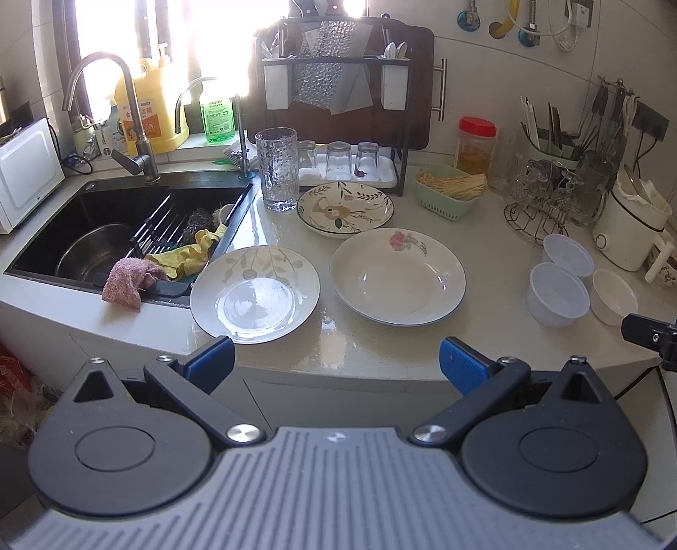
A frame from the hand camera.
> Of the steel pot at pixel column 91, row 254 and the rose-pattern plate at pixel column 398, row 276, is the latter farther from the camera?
No.
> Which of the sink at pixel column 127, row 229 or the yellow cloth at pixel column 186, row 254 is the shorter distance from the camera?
yellow cloth
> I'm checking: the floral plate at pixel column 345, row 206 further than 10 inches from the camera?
Yes.
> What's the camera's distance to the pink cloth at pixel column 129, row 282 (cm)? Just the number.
42.0
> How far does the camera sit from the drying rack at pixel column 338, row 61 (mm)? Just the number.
485
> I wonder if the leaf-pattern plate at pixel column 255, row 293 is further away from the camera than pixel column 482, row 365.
Yes.
